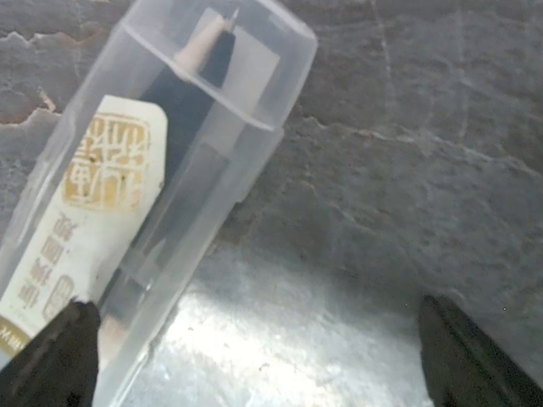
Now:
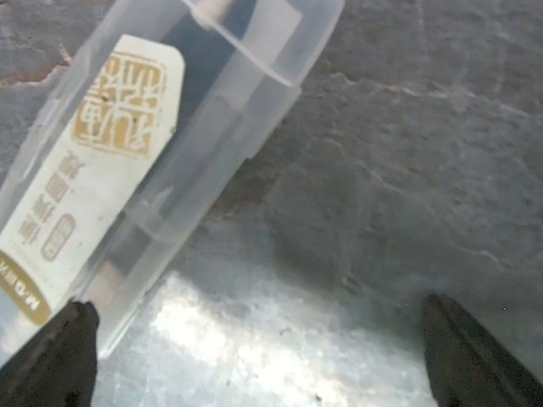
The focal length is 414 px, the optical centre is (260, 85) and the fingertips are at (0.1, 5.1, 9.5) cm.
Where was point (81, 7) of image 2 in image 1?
[59, 50]
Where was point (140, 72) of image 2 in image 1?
[125, 130]
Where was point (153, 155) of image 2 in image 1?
[143, 210]
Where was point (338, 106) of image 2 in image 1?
[311, 149]
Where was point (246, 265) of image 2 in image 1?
[225, 303]
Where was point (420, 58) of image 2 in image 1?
[388, 103]
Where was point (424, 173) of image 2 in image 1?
[394, 214]
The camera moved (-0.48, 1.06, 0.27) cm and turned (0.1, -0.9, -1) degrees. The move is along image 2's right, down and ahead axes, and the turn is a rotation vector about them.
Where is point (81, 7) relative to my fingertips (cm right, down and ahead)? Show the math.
Same point in image 1: (59, 50)
Lens distortion: small
Corrected for the turn = (59, 50) rotated by (-0.1, 0.9, 1) degrees = (68, 48)
Parallax in y = 48 - 7 = 41 px
Pixels from centre = 48 - 85 = -37 px
Depth = (focal length * move down - pixels from centre * move ahead) / parallax = (414 * 1.06 - (-37) * 0.27) / 41 = (438.84 - (-9.99)) / 41 = 448.83 / 41 = 10.9 cm
Right of the camera = (x - centre x) * depth / focal length = (81 - 260) * 10.9 / 414 = -4.7 cm
Down from the camera = (y - centre y) * depth / focal length = (7 - 85) * 10.9 / 414 = -2.1 cm
From the fingertips = (right, down, depth) - fingertips = (-4.7, -2.1, 10.9) - (0.1, 5.1, 9.5) = (-4.8, -7.2, 1.4) cm
Between the fingers? no
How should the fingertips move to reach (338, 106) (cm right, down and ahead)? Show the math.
Same point in image 1: (311, 149)
Lens distortion: small
Corrected for the turn = (311, 149) rotated by (-0.1, 0.9, 1) degrees = (316, 151)
Parallax in y = 151 - 106 = 45 px
Pixels from centre = 151 - 85 = 66 px
Depth = (focal length * move down - pixels from centre * move ahead) / parallax = (414 * 1.06 - 66 * 0.27) / 45 = (438.84 - 17.82) / 45 = 421.02 / 45 = 9.4 cm
Right of the camera = (x - centre x) * depth / focal length = (338 - 260) * 9.4 / 414 = 1.8 cm
Down from the camera = (y - centre y) * depth / focal length = (106 - 85) * 9.4 / 414 = 0.5 cm
From the fingertips = (right, down, depth) - fingertips = (1.8, 0.5, 9.4) - (0.1, 5.1, 9.5) = (1.7, -4.6, -0.1) cm
Between the fingers? no
